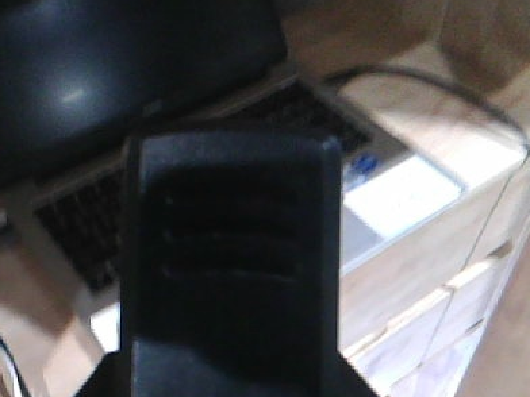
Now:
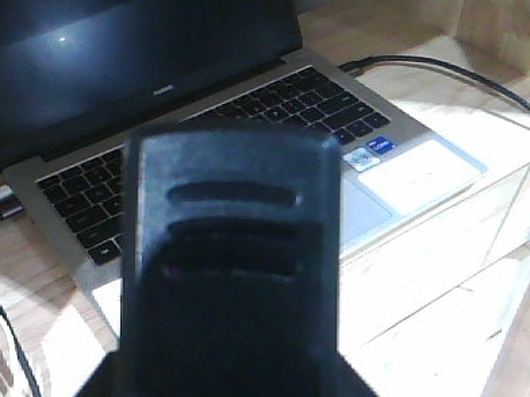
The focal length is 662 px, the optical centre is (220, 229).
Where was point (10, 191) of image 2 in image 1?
[4, 214]
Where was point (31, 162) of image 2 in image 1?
[25, 184]
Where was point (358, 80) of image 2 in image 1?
[343, 93]
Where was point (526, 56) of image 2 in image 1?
[507, 65]
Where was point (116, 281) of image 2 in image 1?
[113, 306]
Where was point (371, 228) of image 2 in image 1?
[356, 253]
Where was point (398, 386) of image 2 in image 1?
[383, 380]
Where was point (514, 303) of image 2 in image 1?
[494, 295]
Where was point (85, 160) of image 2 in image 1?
[78, 179]
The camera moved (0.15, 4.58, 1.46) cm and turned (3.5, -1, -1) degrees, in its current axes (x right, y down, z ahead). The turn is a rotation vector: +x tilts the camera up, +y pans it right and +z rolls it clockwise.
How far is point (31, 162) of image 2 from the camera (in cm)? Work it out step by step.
In image 1: (25, 184)
Lens distortion: small
Corrected for the turn = (25, 184) rotated by (-3.5, 1, 1) degrees = (38, 221)
Shift in y = 221 - 162 = 59 px
Pixels from centre = 221 - 229 = -8 px
Depth = (focal length · move down - pixels from centre · move ahead) / shift = (662 · 4.58 - (-8) · 1.46) / 59 = (3031.96 - (-11.68)) / 59 = 3043.64 / 59 = 51.6 cm
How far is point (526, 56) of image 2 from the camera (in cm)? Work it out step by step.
In image 1: (507, 65)
Lens distortion: small
Corrected for the turn = (507, 65) rotated by (-3.5, 1, 1) degrees = (519, 111)
Shift in y = 111 - 56 = 55 px
Pixels from centre = 111 - 229 = -118 px
Depth = (focal length · move down - pixels from centre · move ahead) / shift = (662 · 4.58 - (-118) · 1.46) / 55 = (3031.96 - (-172.28)) / 55 = 3204.24 / 55 = 58.3 cm
